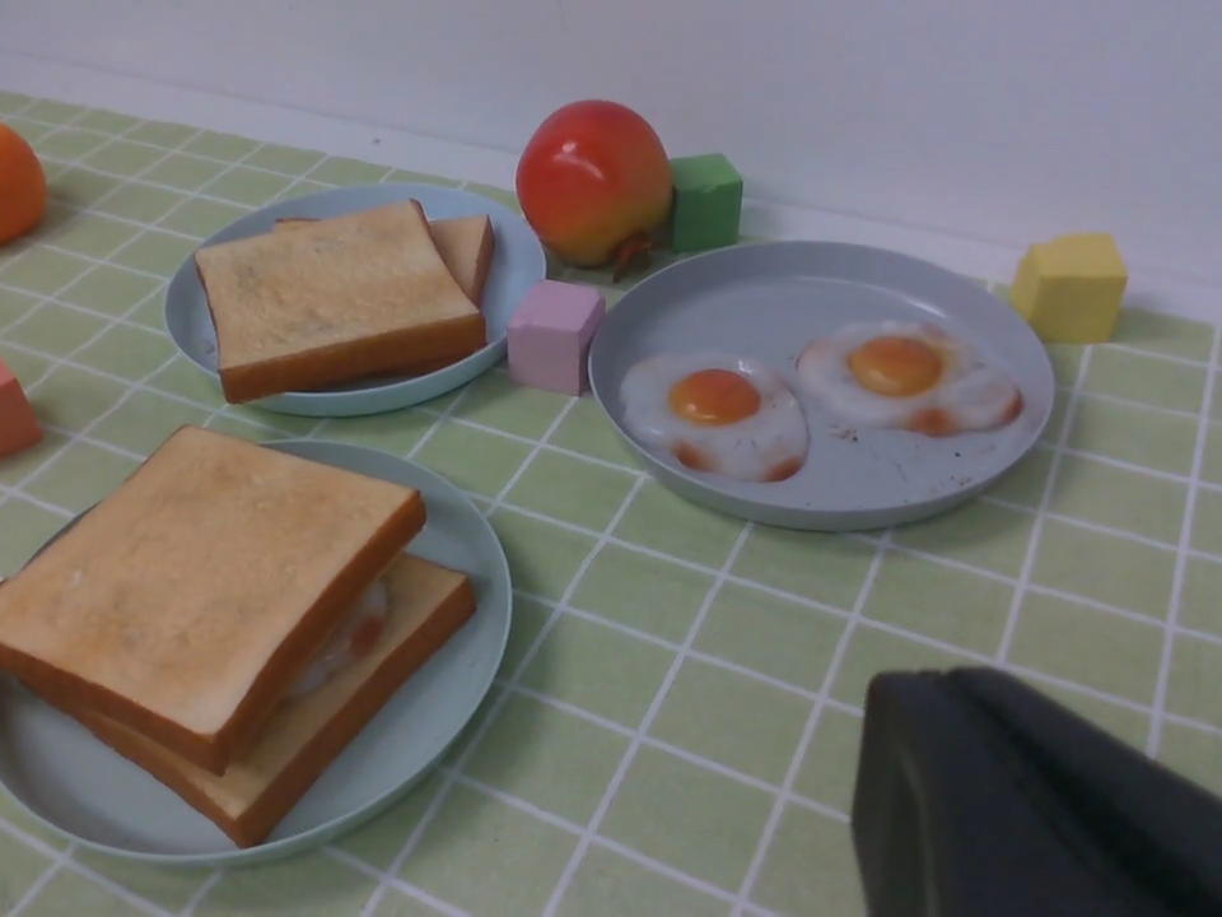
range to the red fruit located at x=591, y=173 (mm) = 537
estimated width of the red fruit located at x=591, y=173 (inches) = 2.9
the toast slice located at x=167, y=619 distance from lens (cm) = 37.5
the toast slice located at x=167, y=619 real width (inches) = 4.5
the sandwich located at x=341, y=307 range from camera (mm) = 518
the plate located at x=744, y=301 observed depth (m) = 0.550
